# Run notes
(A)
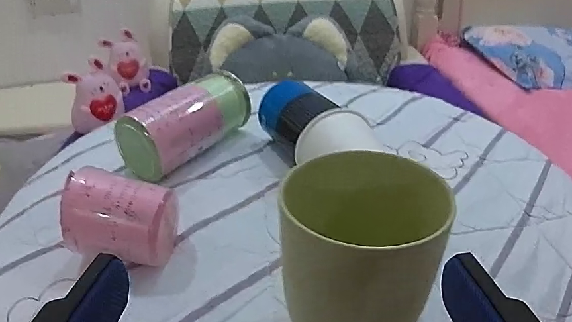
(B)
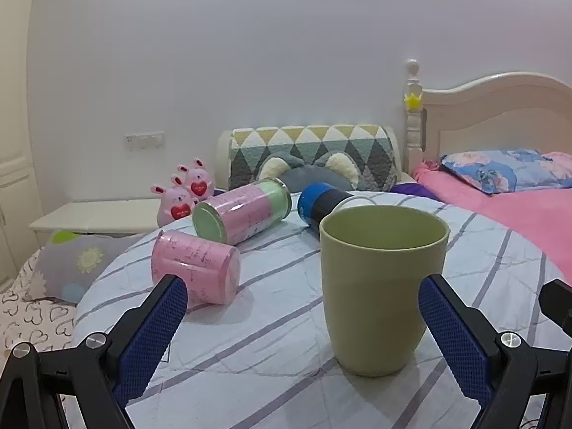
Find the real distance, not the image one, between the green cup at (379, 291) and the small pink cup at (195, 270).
about 15.7 cm
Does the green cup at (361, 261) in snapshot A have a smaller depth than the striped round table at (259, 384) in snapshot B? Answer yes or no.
yes
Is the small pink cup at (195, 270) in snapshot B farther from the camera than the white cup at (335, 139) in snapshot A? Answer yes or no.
no
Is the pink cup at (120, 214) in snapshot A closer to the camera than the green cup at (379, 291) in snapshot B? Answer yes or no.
no
